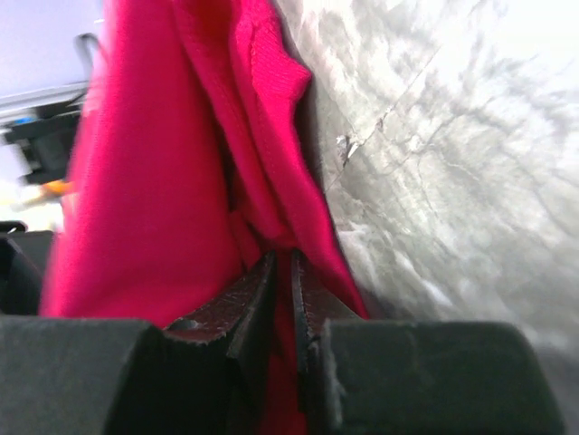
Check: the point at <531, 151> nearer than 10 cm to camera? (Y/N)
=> Y
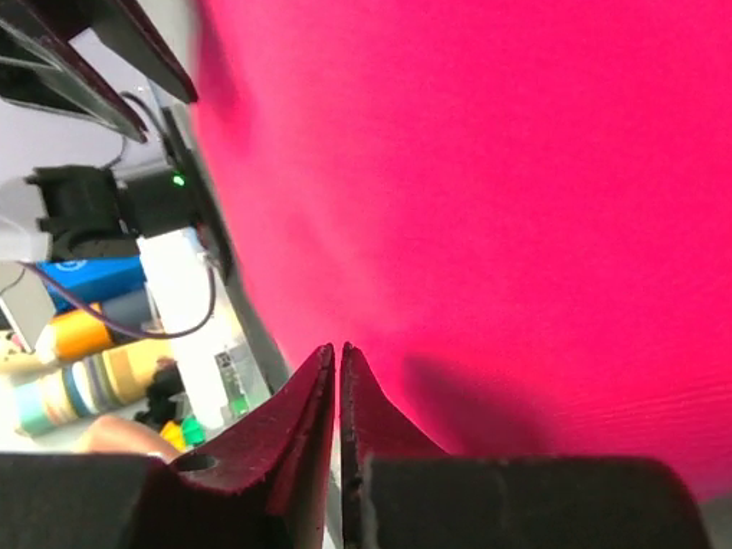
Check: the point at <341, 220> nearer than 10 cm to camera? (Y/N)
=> N
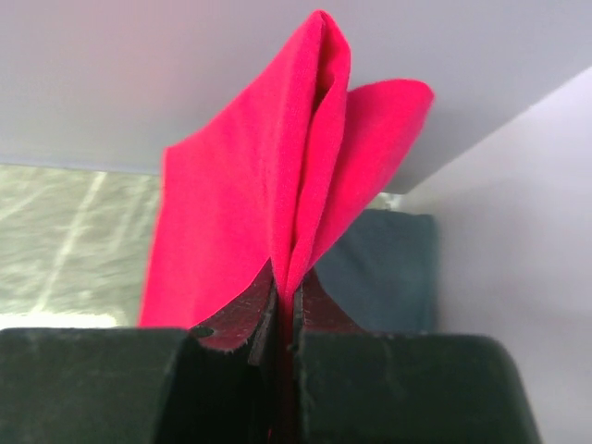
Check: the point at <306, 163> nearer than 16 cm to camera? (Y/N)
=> Y
